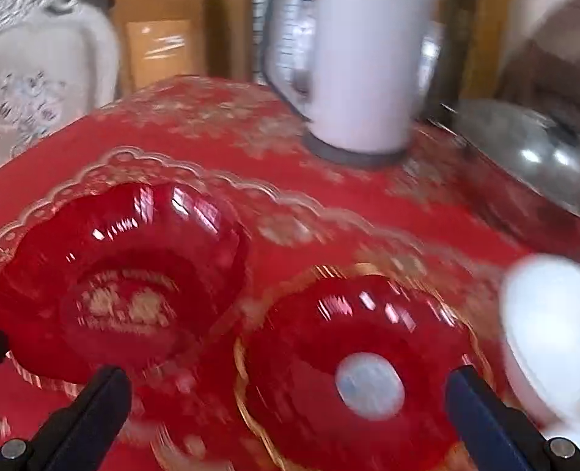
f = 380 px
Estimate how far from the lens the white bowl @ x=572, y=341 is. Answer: 24.9 cm.
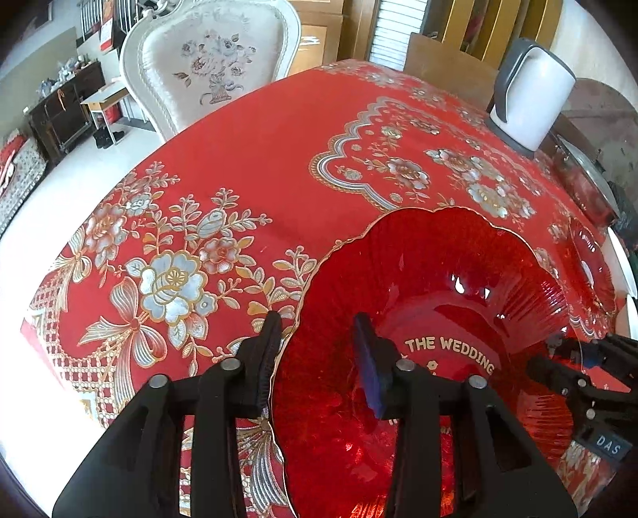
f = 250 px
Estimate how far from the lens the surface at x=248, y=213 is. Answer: 17.0 cm.
